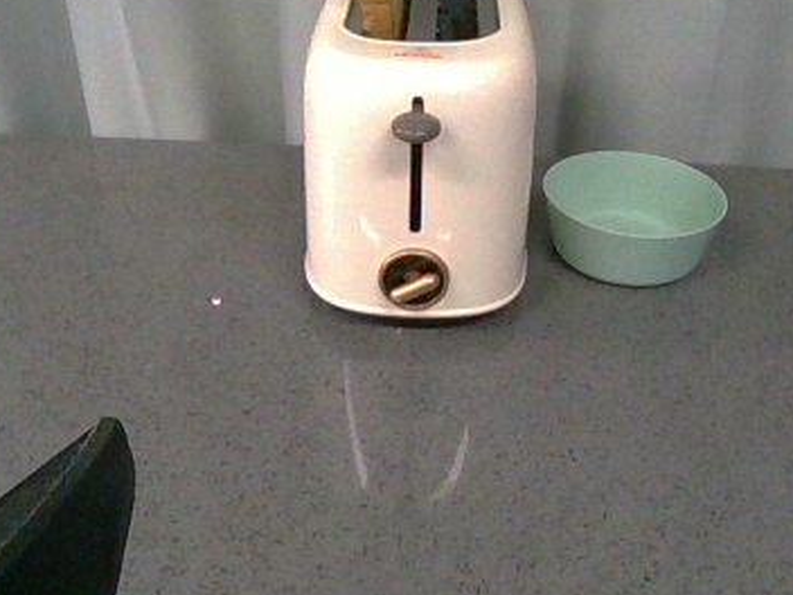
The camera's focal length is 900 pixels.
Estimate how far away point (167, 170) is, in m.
0.736
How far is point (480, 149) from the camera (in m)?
0.467
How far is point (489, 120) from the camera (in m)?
0.461
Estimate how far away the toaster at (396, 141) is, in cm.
48.8
